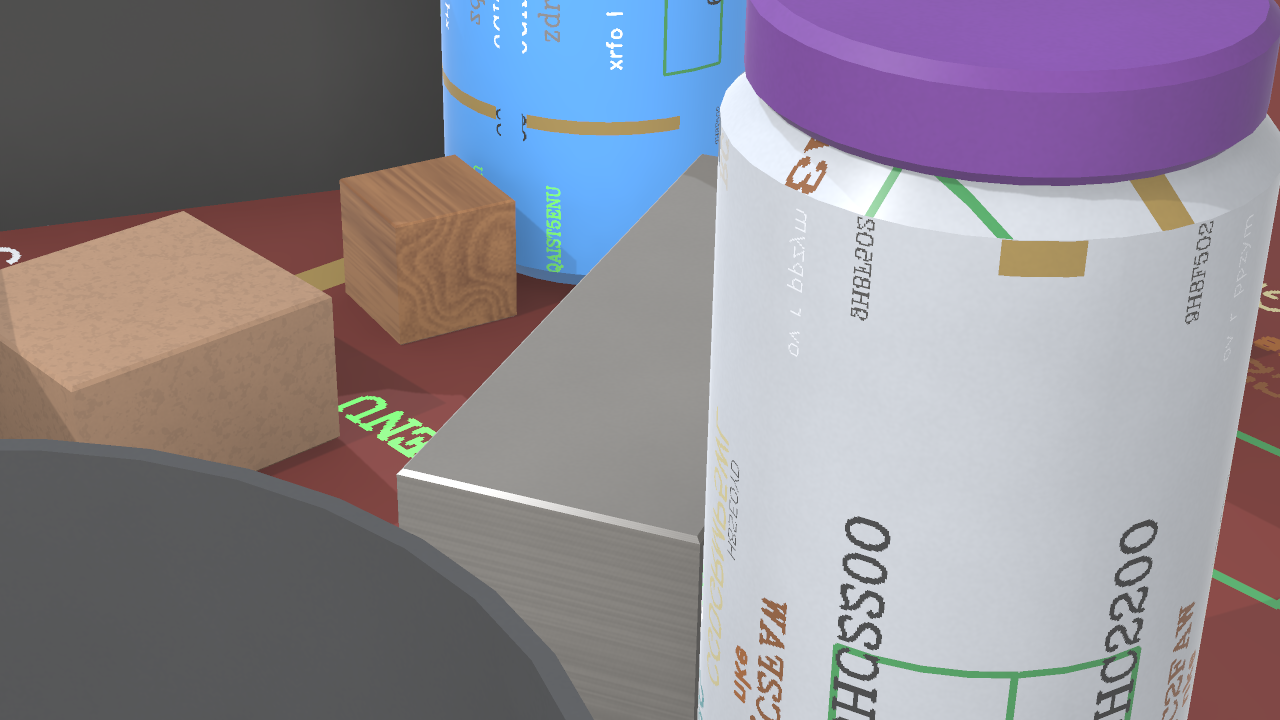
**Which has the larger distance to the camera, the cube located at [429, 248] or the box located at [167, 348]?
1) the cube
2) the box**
1

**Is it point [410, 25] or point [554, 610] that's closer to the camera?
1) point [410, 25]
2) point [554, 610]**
2

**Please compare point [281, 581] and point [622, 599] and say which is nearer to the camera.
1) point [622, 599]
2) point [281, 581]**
2

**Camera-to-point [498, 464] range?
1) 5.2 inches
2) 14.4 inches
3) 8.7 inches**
2

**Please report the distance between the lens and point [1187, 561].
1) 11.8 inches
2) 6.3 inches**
1

